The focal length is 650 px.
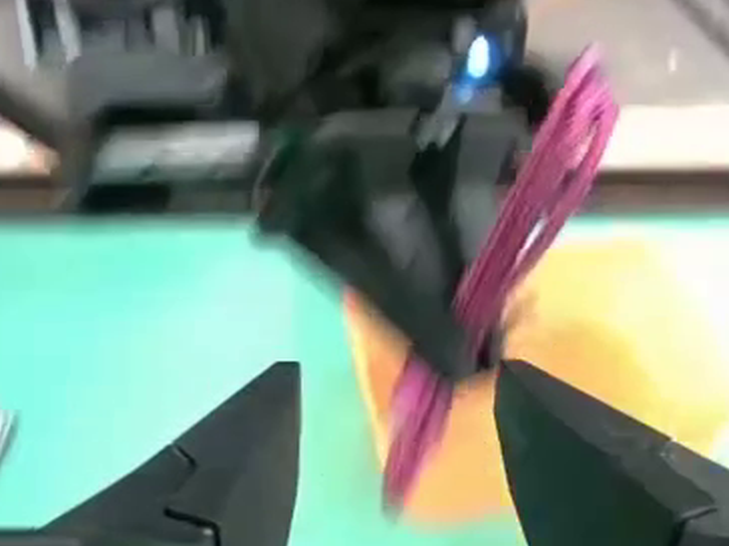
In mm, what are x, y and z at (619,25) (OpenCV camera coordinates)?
(1083, -1054, 2807)

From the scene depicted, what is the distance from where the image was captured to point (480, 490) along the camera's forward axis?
0.32m

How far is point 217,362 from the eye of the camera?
39.2cm

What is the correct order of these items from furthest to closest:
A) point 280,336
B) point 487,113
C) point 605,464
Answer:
point 280,336 → point 487,113 → point 605,464

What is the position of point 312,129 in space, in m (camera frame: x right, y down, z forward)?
(-0.015, -0.040, 0.182)

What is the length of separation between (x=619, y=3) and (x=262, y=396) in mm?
3386

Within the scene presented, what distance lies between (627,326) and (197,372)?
263 mm

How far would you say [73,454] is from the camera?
0.34 metres

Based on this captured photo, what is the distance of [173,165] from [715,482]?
49.8cm

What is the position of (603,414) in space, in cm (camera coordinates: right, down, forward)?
(3.1, 1.8, 8.4)

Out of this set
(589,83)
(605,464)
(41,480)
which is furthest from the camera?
(41,480)

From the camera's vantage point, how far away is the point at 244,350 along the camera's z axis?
0.40 m

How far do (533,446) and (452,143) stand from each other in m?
0.10

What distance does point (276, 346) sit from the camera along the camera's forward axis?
1.310 ft

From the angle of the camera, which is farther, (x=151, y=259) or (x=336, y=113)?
(x=151, y=259)

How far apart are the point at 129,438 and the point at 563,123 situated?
296mm

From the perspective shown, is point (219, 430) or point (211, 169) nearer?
point (219, 430)

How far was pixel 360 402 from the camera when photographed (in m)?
0.37

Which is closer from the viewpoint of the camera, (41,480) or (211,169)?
(41,480)

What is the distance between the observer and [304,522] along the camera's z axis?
0.31m

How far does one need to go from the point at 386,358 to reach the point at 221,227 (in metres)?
0.18

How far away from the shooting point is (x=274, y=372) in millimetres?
97

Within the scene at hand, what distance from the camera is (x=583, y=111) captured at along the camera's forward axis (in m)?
0.15
